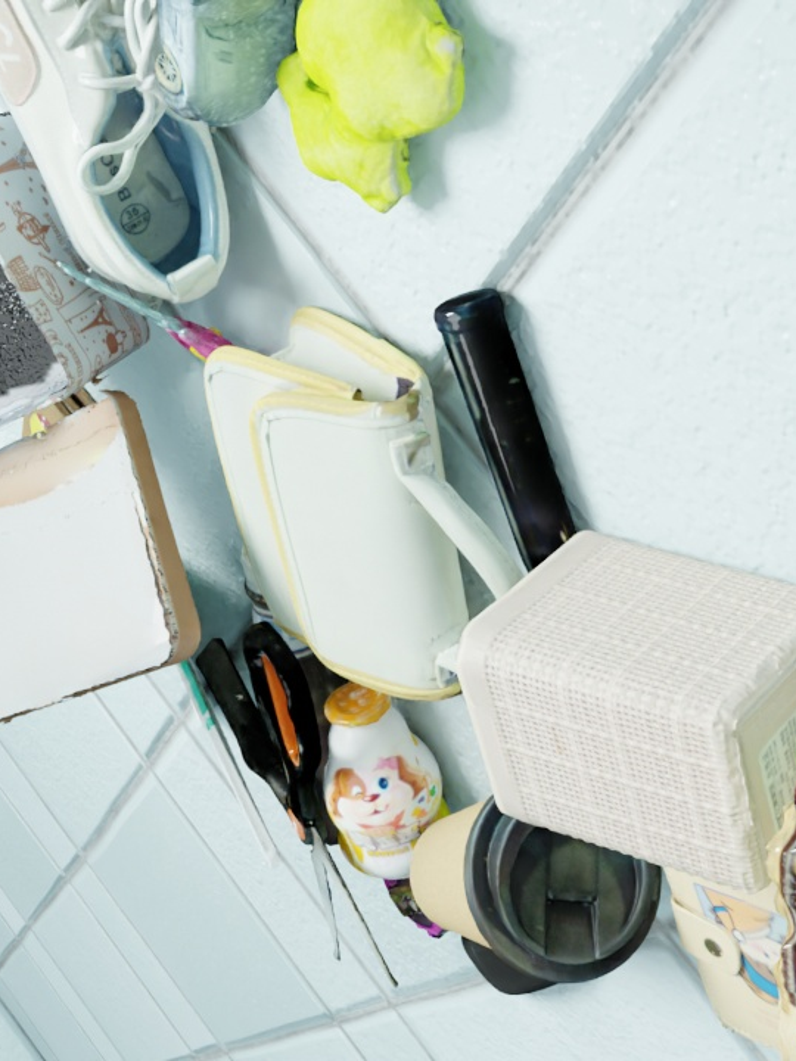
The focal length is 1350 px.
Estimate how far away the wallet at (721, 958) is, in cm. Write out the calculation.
Opposite edges: (770, 885), (770, 1048)
Real size across the view ≈ 6.9 cm
Apparent size = 1048 - 885 = 163 px
Distance = focal length · real size / apparent size = 1350 · 6.9 / 163 = 57.1 cm
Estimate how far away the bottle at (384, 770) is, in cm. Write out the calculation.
Opposite edges: (344, 684), (408, 877)
Real size across the view ≈ 10.8 cm
Apparent size = √((408 - 344)² + (877 - 684)²) = 203 px
Distance = focal length · real size / apparent size = 1350 · 10.8 / 203 = 71.8 cm
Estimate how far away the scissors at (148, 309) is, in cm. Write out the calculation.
Opposite edges: (53, 265), (219, 349)
Real size across the view ≈ 8.4 cm
Apparent size = √((219 - 53)² + (349 - 265)²) = 186 px
Distance = focal length · real size / apparent size = 1350 · 8.4 / 186 = 61.0 cm
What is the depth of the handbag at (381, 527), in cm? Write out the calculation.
Opposite edges: (287, 336), (459, 692)
Real size across the view ≈ 16.9 cm
Apparent size = √((459 - 287)² + (692 - 336)²) = 395 px
Distance = focal length · real size / apparent size = 1350 · 16.9 / 395 = 57.8 cm
